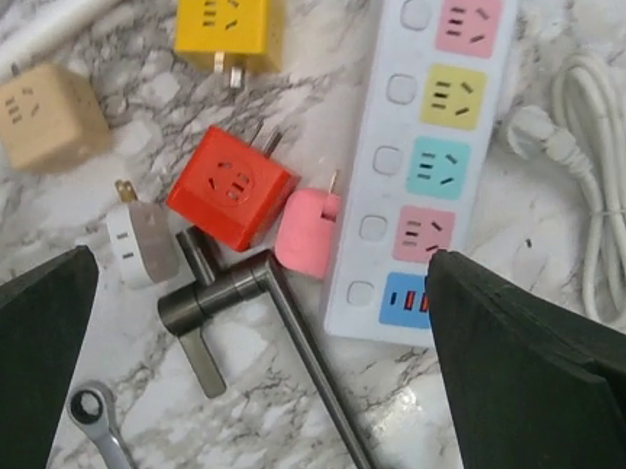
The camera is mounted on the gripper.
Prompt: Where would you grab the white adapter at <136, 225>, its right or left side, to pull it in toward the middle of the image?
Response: right

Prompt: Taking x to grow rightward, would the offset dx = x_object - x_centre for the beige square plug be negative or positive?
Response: negative

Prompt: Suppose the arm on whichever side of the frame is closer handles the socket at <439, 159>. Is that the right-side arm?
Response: yes

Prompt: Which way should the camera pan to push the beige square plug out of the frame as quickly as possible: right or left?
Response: right

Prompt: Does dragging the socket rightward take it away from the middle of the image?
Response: yes

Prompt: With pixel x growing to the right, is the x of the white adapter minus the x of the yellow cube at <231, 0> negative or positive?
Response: negative

